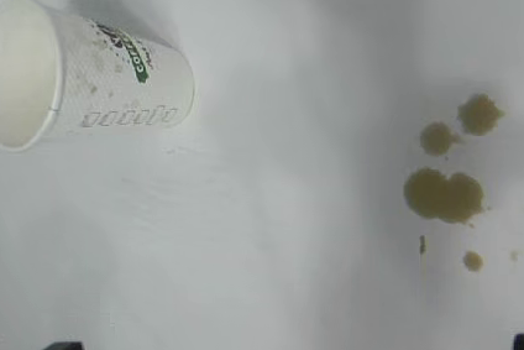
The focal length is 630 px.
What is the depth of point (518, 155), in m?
0.307
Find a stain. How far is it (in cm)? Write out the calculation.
Location: (451, 199)
Endpoints: (405, 190), (482, 202)
Size in pixels = √((482 - 405)² + (202 - 190)²) = 78 px
Real size ≈ 4.0 cm
Depth = focal length × real size / size in pixels = 630 × 4.0 / 78 = 32.3 cm
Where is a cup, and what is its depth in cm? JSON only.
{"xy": [42, 87], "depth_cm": 32.8}
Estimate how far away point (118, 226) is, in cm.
46.3
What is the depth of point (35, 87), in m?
0.327
